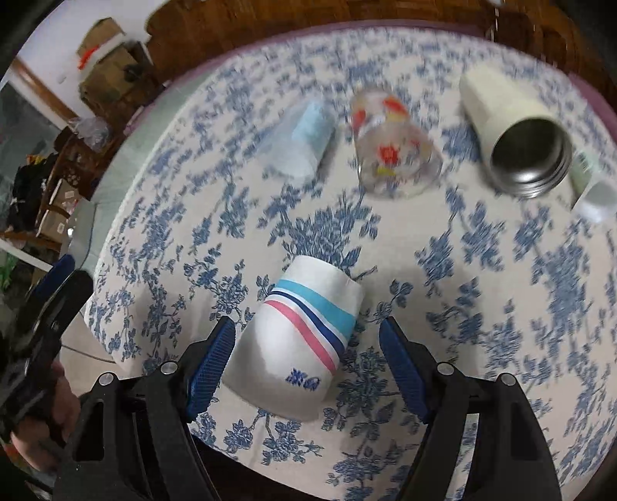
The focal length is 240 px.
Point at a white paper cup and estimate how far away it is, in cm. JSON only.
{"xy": [299, 339], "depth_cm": 11.6}
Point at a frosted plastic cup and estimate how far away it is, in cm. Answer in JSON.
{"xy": [299, 143], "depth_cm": 17.9}
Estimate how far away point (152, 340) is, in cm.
21.8
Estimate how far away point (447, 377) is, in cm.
5.6
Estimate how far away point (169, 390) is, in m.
0.058
